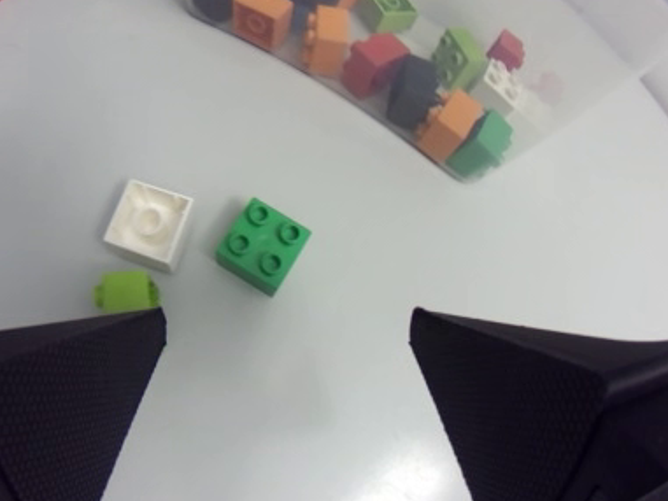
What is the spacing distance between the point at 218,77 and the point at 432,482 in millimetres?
289

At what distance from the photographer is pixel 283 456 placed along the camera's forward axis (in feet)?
0.656

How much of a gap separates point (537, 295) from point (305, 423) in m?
0.172

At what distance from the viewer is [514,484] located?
6.0 centimetres

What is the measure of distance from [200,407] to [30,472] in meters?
0.163

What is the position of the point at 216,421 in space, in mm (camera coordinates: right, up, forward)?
(-61, -94, 195)

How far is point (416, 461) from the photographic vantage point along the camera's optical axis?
21.5 cm

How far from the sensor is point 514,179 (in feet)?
0.852

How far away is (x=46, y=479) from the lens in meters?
0.045

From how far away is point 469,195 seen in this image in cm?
24.9

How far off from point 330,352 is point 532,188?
183mm

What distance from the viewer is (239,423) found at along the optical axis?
198 mm

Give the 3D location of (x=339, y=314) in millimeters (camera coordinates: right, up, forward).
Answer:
(3, -35, 218)

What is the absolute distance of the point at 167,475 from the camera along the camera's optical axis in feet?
0.602

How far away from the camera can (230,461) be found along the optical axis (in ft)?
0.634

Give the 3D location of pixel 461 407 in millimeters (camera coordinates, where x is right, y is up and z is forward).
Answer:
(29, -35, 82)

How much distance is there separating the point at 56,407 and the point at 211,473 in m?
0.171
